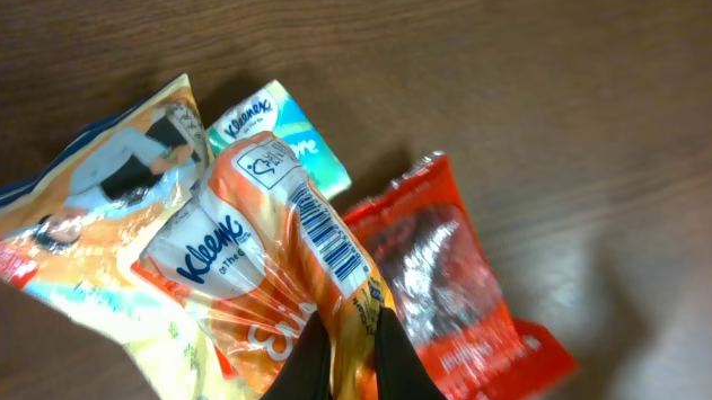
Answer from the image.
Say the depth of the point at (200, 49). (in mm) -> About 229 millimeters.
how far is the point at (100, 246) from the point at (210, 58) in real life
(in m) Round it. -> About 0.13 meters.
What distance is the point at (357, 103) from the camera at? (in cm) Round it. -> About 24 centimeters.
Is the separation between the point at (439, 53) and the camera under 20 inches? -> Yes.
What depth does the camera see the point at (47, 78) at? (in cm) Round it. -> About 22 centimeters.
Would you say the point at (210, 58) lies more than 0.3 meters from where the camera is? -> No.
